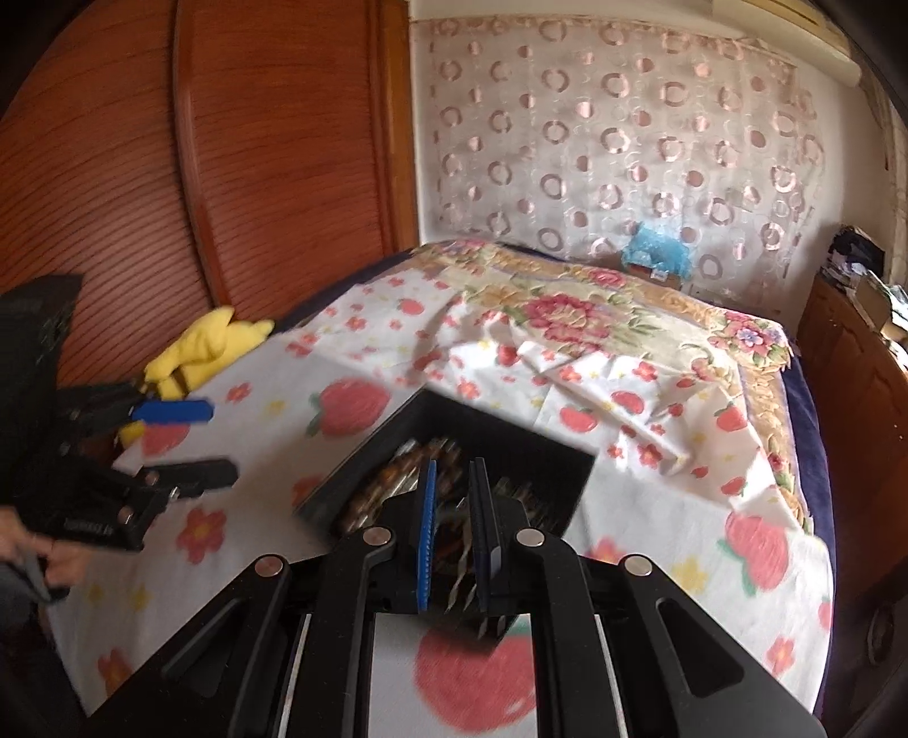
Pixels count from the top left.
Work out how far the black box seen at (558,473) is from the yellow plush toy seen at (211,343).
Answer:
In the real scene, the black box seen at (558,473) and the yellow plush toy seen at (211,343) are separated by 605 mm, point to point.
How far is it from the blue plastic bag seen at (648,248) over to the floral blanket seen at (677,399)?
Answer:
In the real scene, the blue plastic bag seen at (648,248) and the floral blanket seen at (677,399) are separated by 1292 mm, point to point.
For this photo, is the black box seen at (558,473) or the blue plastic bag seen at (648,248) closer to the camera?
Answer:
Measured from the camera, the closer of the black box seen at (558,473) and the blue plastic bag seen at (648,248) is the black box.
